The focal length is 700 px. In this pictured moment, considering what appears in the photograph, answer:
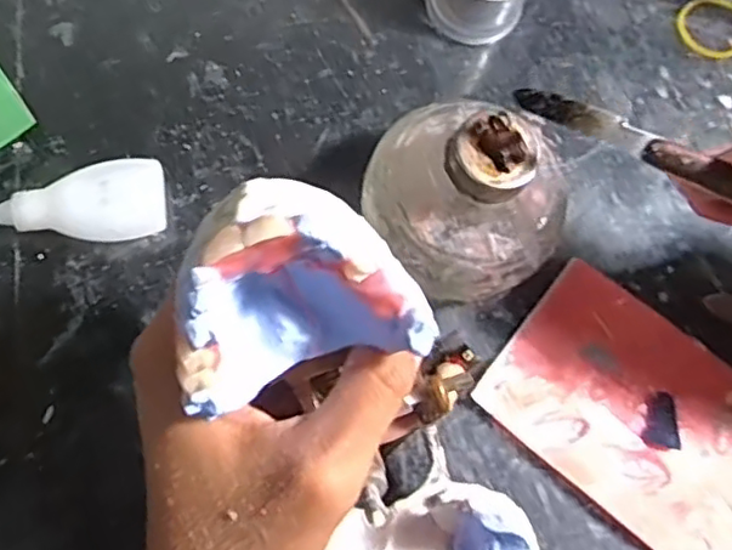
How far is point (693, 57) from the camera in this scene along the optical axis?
34.2cm

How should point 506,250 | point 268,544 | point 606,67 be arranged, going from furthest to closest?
1. point 606,67
2. point 506,250
3. point 268,544

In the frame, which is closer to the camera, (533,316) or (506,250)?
(506,250)

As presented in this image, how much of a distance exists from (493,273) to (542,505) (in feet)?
0.30

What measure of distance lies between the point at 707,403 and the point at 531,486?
0.246 ft

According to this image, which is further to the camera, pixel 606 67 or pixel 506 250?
pixel 606 67

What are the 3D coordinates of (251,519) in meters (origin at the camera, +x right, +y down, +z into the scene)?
(-0.031, 0.062, 0.189)

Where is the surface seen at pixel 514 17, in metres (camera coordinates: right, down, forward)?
(0.070, -0.124, 0.336)

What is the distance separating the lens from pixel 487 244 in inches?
10.29

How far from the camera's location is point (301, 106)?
12.54 inches

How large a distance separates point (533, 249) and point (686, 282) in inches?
3.28

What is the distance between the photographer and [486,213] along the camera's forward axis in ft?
0.85

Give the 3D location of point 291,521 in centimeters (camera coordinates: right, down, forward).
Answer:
(-2.0, 6.1, 18.5)

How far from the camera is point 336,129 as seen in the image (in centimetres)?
31.7

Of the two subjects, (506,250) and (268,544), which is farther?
(506,250)

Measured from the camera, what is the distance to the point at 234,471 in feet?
0.63

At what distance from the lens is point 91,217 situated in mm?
275

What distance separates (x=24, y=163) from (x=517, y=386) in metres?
0.23

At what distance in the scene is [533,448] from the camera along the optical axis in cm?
29.0

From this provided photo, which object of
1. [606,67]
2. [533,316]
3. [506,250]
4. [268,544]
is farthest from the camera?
[606,67]

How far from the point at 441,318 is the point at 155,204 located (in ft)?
0.42

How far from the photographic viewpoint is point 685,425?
298mm
